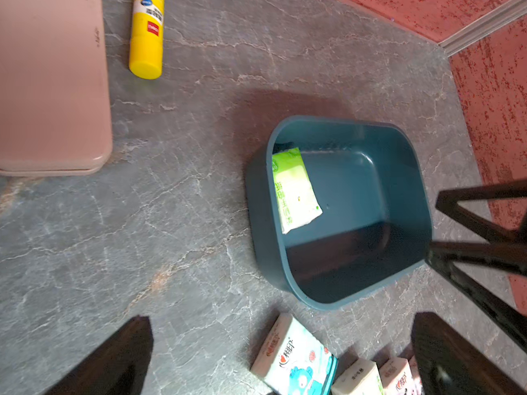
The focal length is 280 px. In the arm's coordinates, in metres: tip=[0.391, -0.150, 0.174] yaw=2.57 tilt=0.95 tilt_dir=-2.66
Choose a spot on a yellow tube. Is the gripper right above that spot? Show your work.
Yellow tube: at (145, 56)
Where the gripper would land: (167, 294)
Offset right in the picture: about -0.045 m
Offset up in the picture: about 0.178 m
Picture right, in the arm's axes = (cos(yaw), sin(yaw)) = (cos(2.57), sin(2.57)) = (-0.841, 0.541)
Picture up, in the arm's axes = (-sin(yaw), cos(yaw)) = (-0.541, -0.841)
Move = offset right * picture right + offset up * picture up = -0.045 * (-0.841, 0.541) + 0.178 * (-0.541, -0.841) = (-0.058, -0.174) m
Goal = tip + move = (0.391, -0.150) + (-0.058, -0.174) = (0.333, -0.324) m
Distance to move = sqrt((-0.058)^2 + (-0.174)^2) = 0.183 m
Lined up (within 0.02 m)? 0.183 >= 0.02, so no
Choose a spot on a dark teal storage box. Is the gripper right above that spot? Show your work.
Dark teal storage box: at (363, 244)
Where the gripper would land: (167, 294)
Offset right in the picture: about 0.240 m
Offset up in the picture: about 0.048 m
Picture right, in the arm's axes = (cos(yaw), sin(yaw)) = (cos(2.57), sin(2.57)) = (-0.841, 0.541)
Picture up, in the arm's axes = (-sin(yaw), cos(yaw)) = (-0.541, -0.841)
Move = offset right * picture right + offset up * picture up = 0.240 * (-0.841, 0.541) + 0.048 * (-0.541, -0.841) = (-0.228, 0.089) m
Goal = tip + move = (0.391, -0.150) + (-0.228, 0.089) = (0.163, -0.061) m
Distance to move = sqrt((-0.228)^2 + 0.089^2) = 0.245 m
Lined up (within 0.02 m)? 0.245 >= 0.02, so no
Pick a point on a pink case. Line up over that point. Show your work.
Pink case: at (42, 120)
Where the gripper would land: (167, 294)
Offset right in the picture: about -0.097 m
Offset up in the picture: about 0.104 m
Picture right, in the arm's axes = (cos(yaw), sin(yaw)) = (cos(2.57), sin(2.57)) = (-0.841, 0.541)
Picture up, in the arm's axes = (-sin(yaw), cos(yaw)) = (-0.541, -0.841)
Move = offset right * picture right + offset up * picture up = -0.097 * (-0.841, 0.541) + 0.104 * (-0.541, -0.841) = (0.025, -0.140) m
Goal = tip + move = (0.391, -0.150) + (0.025, -0.140) = (0.416, -0.290) m
Distance to move = sqrt(0.025^2 + (-0.140)^2) = 0.142 m
Lined up already (within 0.02 m)? 0.142 >= 0.02, so no
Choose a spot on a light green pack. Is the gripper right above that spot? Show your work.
Light green pack: at (298, 205)
Where the gripper would land: (167, 294)
Offset right in the picture: about 0.107 m
Offset up in the picture: about 0.075 m
Picture right, in the arm's axes = (cos(yaw), sin(yaw)) = (cos(2.57), sin(2.57)) = (-0.841, 0.541)
Picture up, in the arm's axes = (-sin(yaw), cos(yaw)) = (-0.541, -0.841)
Move = offset right * picture right + offset up * picture up = 0.107 * (-0.841, 0.541) + 0.075 * (-0.541, -0.841) = (-0.131, -0.005) m
Goal = tip + move = (0.391, -0.150) + (-0.131, -0.005) = (0.260, -0.155) m
Distance to move = sqrt((-0.131)^2 + (-0.005)^2) = 0.131 m
Lined up (within 0.02 m)? 0.131 >= 0.02, so no
